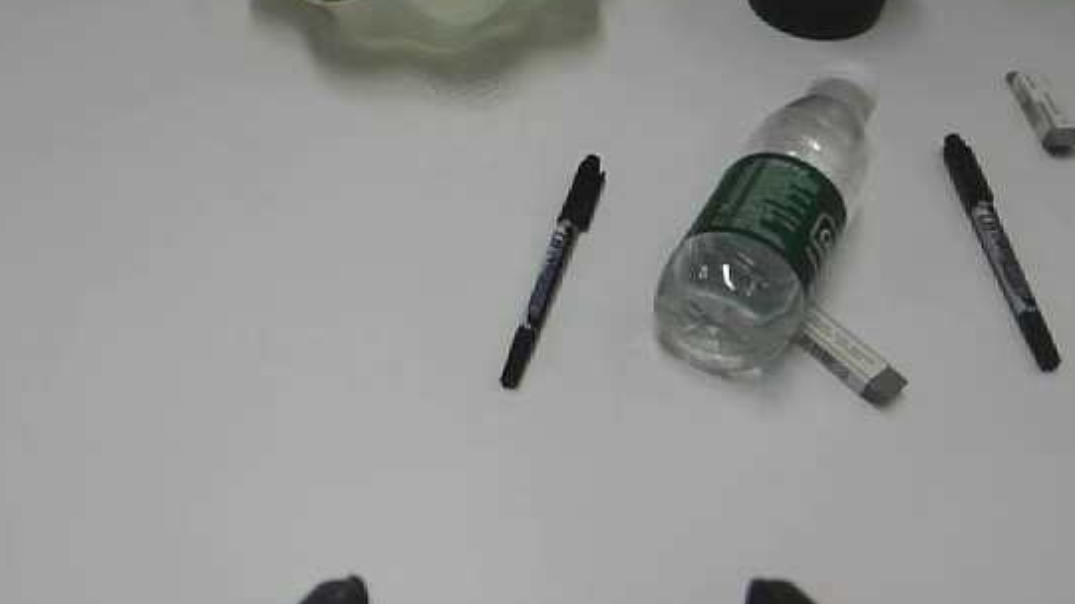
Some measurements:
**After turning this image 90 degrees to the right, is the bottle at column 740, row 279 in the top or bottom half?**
bottom

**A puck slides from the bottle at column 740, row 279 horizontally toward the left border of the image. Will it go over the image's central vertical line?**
yes

